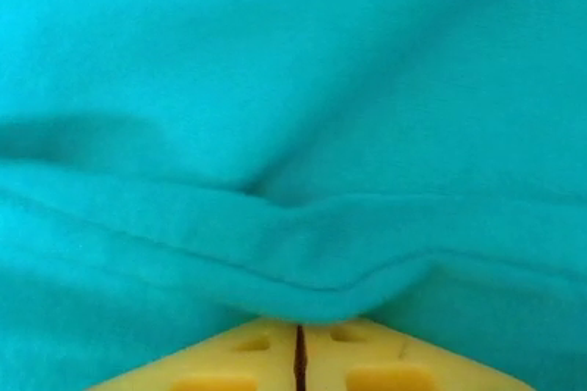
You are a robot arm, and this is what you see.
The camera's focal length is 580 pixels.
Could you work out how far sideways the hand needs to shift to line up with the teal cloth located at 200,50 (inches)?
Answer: Left: 0.6 in.
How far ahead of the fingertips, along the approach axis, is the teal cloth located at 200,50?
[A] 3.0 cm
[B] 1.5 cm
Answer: B
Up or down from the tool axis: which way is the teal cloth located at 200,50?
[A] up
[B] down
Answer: A
